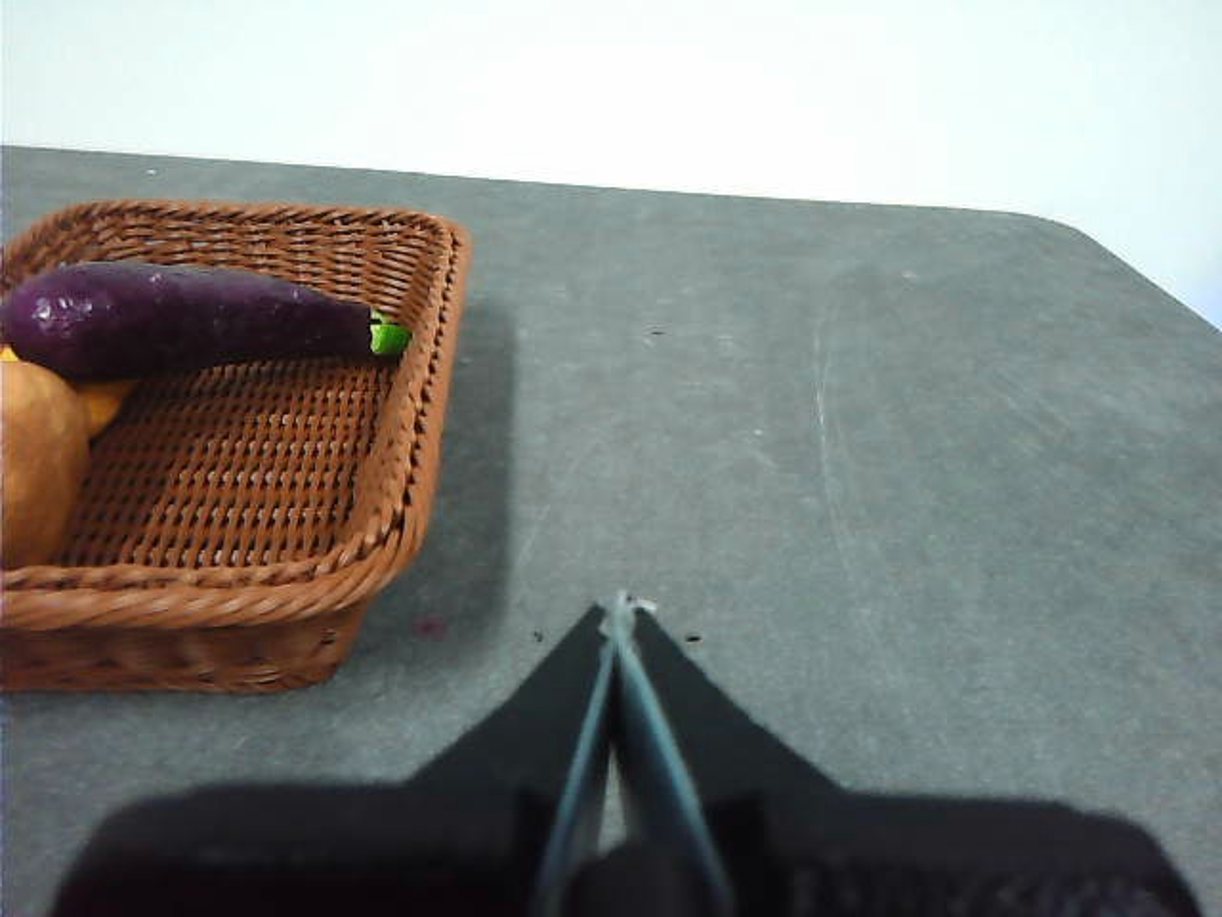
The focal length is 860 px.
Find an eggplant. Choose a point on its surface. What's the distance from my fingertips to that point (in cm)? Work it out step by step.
Where the fingertips would meet: at (625, 621), depth: about 13.4 cm
Eggplant: at (90, 319), depth: about 28.2 cm
Ahead = object depth - fingertip depth = 28.2 - 13.4 = 14.8 cm
Right of the fingertips: about -17.4 cm
Down from the fingertips: about -7.0 cm
Total distance = sqrt(ahead^2 + right^2 + down^2) = sqrt(14.8^2 + (-17.4)^2 + (-7.0)^2) = 23.9 cm
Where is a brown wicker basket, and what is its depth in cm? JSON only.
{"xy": [256, 497], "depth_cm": 31.8}
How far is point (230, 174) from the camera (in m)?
0.65
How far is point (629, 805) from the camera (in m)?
0.11
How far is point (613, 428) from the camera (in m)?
0.40
